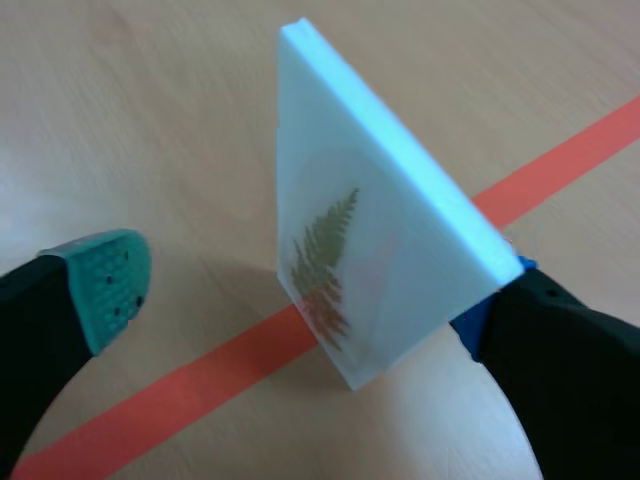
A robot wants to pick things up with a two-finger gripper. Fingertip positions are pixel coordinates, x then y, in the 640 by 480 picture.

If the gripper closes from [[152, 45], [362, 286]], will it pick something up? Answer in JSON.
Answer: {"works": false, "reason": "finger_hits_object"}

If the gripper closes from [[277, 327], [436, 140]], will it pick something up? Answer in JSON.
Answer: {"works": true}

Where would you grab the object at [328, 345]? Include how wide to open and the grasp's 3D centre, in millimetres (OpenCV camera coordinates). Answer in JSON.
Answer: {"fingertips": [[239, 115], [509, 363]], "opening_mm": 83, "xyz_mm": [7, -3, 87]}

